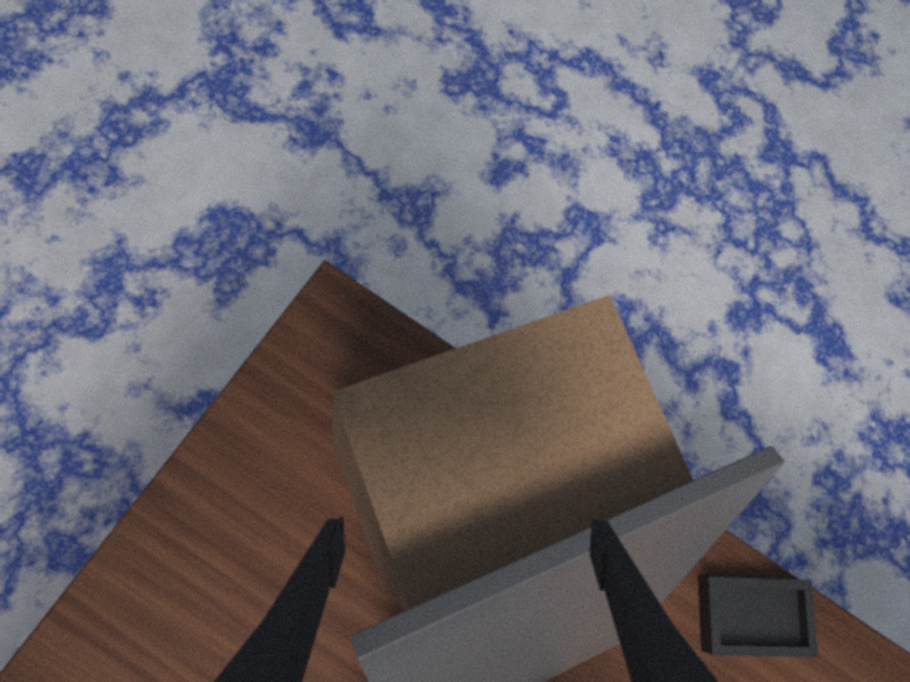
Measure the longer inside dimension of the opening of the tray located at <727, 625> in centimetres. 6.2 centimetres
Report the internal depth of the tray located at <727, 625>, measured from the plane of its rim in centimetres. 0.8 centimetres
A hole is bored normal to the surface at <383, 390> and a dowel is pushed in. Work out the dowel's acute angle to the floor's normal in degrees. 0°
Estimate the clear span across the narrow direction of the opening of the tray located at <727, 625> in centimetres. 3.5 centimetres
